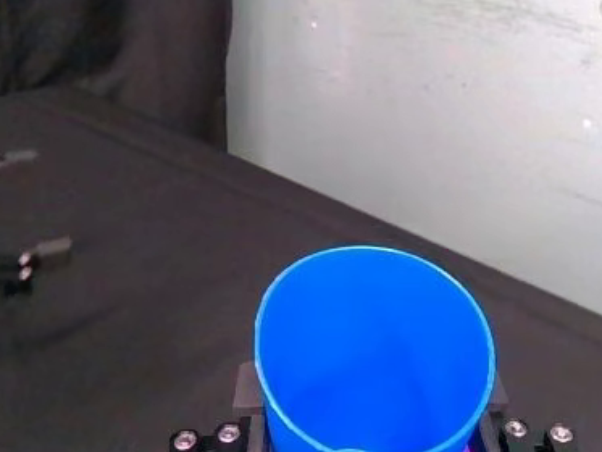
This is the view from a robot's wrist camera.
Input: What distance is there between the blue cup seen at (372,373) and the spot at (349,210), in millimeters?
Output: 417 mm.
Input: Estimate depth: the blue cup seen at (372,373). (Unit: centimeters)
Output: 19 cm.
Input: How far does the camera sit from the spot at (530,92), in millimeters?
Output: 717 mm.
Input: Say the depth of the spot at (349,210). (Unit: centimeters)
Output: 61 cm.
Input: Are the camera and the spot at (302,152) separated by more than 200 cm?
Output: No.
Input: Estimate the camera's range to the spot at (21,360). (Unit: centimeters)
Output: 44 cm.
